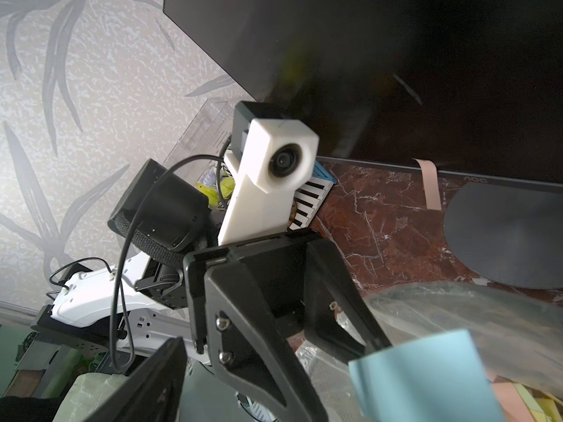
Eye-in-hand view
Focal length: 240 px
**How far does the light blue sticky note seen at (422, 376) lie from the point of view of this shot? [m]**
~0.069 m

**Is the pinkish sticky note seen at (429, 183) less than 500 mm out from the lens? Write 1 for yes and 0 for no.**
1

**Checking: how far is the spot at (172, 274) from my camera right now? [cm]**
~23.9 cm

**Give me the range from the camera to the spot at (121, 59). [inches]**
~22.7 in

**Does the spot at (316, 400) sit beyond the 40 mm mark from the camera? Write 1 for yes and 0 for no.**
1

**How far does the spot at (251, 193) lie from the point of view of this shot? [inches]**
~5.7 in

